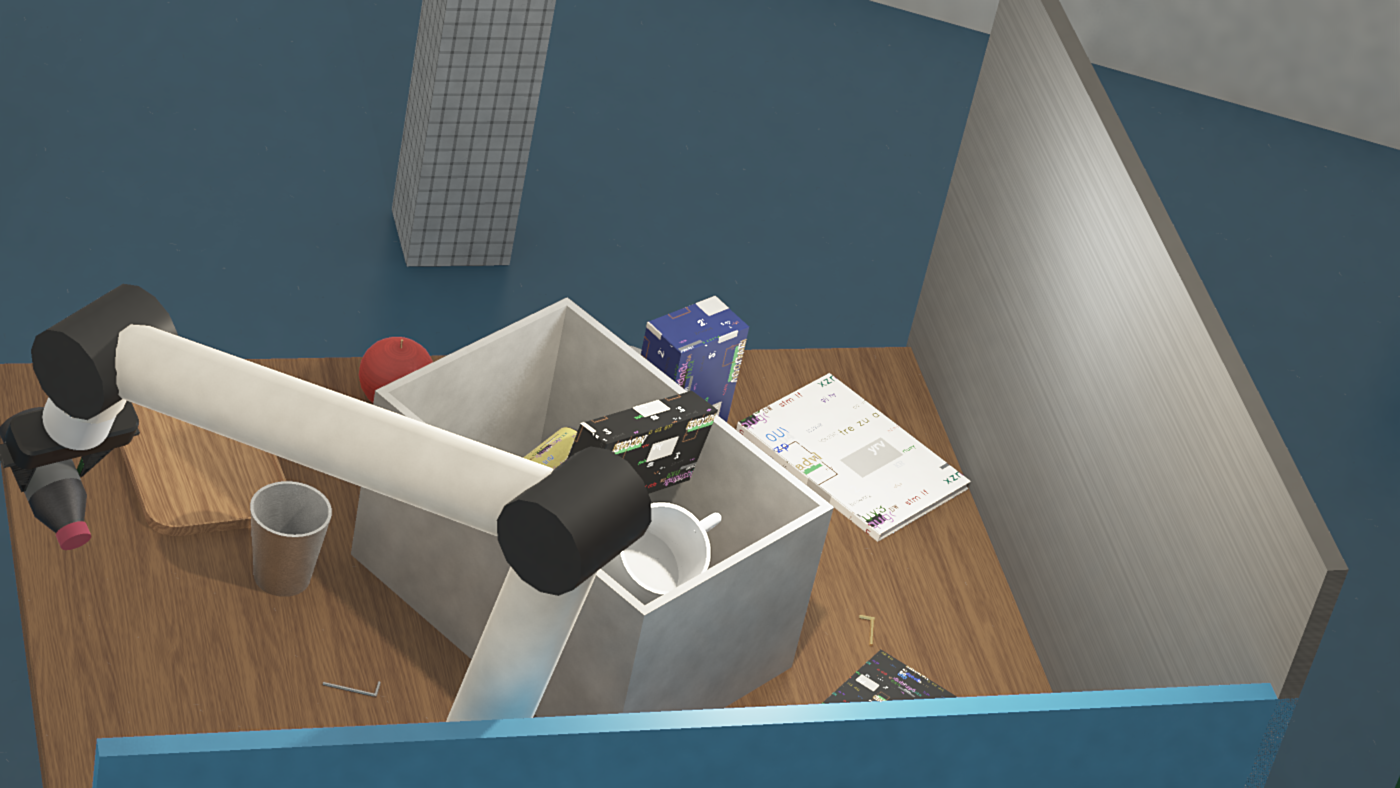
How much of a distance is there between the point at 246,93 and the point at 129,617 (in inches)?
78.17

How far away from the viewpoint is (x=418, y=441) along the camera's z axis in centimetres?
303.2

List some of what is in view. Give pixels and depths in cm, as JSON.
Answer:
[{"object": "book", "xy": [853, 456], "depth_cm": 394.1}, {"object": "cup", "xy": [287, 535], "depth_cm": 357.7}]

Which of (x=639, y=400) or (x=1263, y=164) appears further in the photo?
(x=1263, y=164)

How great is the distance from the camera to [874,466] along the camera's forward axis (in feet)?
12.908

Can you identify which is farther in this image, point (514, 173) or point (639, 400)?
point (514, 173)

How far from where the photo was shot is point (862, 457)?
3.942m

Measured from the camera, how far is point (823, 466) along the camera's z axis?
392.0 cm

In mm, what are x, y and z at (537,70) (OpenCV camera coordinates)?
(-223, -444, 5022)

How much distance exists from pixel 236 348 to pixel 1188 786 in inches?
81.91

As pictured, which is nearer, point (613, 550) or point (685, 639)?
point (613, 550)

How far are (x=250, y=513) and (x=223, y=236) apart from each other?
151.9 cm

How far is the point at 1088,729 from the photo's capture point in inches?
125.52

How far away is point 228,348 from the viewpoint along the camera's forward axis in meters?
5.006

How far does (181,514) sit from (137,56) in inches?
75.01

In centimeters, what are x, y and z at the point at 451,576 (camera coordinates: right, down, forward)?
(-24.4, 17.9, 359.5)

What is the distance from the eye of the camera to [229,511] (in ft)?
12.209

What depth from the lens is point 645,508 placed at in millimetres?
2989
